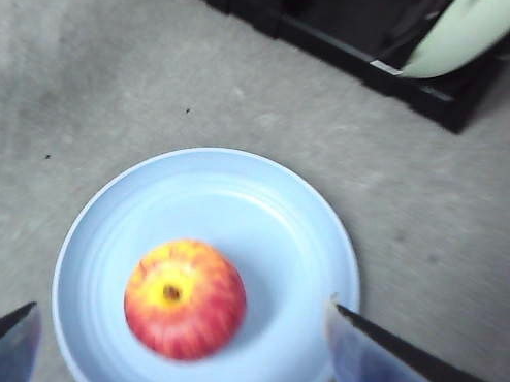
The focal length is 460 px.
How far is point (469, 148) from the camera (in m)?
0.341
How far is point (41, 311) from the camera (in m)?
0.123
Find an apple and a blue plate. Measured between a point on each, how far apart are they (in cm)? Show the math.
Apple: pixel (185, 295), depth ≈ 25.9 cm
Blue plate: pixel (235, 200), depth ≈ 35.0 cm
Gap across the image ≈ 6.9 cm
Depth gap = 35.0 − 25.9 = 9.1 cm
Distance = √(gap across the image² + depth gap²) = √(6.9² + 9.1²) = 11.4 cm
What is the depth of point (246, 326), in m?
0.314
